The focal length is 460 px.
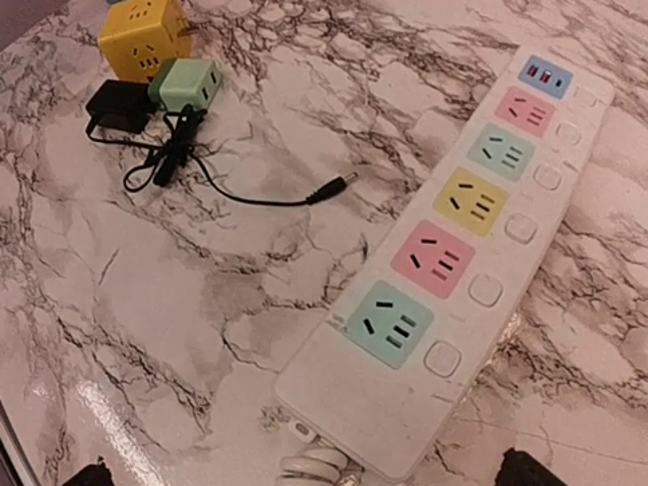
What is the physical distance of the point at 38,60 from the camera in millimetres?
423

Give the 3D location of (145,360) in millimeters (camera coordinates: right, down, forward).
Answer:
(-105, 69, 252)

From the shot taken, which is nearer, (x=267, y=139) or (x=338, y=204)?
(x=338, y=204)

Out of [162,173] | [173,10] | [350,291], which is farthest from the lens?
[173,10]

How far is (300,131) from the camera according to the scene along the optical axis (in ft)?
1.045

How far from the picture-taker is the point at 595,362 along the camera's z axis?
0.224 metres

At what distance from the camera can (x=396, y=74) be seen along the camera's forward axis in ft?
1.106

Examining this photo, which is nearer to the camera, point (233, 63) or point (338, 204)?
point (338, 204)

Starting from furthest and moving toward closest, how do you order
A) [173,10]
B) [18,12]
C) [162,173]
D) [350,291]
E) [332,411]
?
1. [18,12]
2. [173,10]
3. [162,173]
4. [350,291]
5. [332,411]

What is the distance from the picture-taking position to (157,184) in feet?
0.991

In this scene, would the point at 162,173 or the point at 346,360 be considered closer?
the point at 346,360

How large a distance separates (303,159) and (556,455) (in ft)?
0.780

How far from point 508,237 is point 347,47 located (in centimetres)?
21.5

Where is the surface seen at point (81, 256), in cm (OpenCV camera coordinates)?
(-16.9, 0.8, 29.1)

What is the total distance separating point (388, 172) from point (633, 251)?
0.557ft

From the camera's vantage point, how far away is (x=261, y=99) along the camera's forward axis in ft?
1.110

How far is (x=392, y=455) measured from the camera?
7.38 inches

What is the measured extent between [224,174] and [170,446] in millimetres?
179

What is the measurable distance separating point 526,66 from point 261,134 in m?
0.196

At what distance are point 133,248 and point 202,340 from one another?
0.085 metres

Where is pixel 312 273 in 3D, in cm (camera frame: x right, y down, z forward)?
(-0.7, 1.8, 26.7)

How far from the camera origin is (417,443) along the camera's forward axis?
0.621 feet

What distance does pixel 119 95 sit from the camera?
32.5 cm
